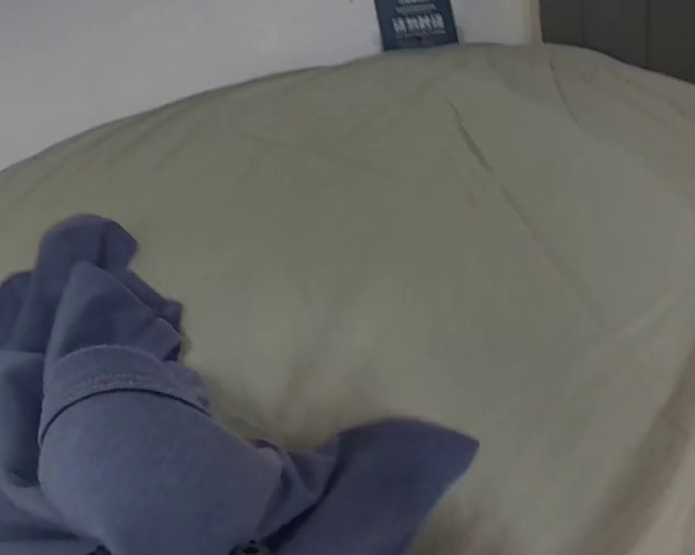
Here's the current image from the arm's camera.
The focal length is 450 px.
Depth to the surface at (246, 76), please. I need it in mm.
854 mm
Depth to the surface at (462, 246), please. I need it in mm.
305 mm
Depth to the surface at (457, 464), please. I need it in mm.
184 mm
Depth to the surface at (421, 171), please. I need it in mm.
395 mm
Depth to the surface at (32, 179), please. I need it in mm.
561 mm
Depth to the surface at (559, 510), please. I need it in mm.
168 mm
